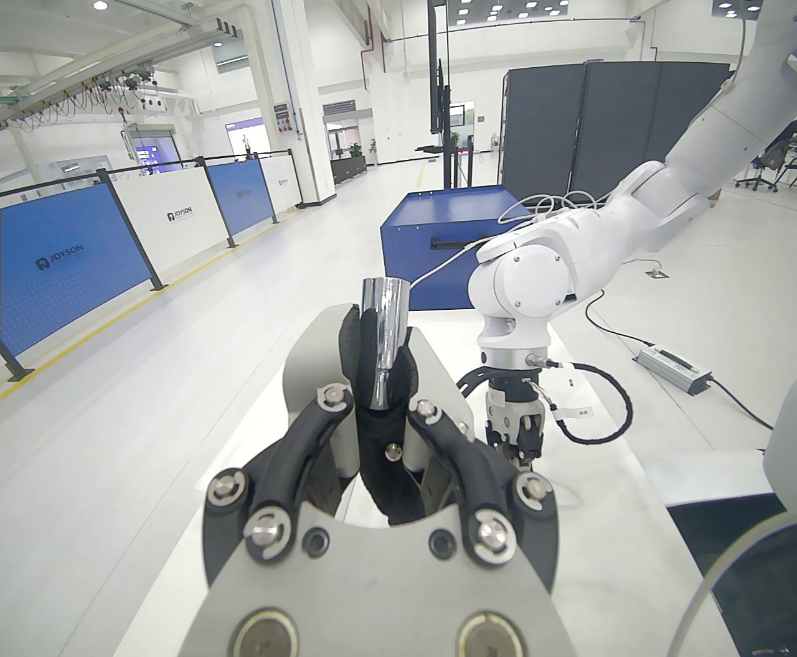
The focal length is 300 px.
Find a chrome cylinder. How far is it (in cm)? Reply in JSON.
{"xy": [383, 295], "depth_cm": 12.3}
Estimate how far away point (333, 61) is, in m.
6.464
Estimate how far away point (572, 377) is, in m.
0.533
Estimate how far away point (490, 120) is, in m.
6.199
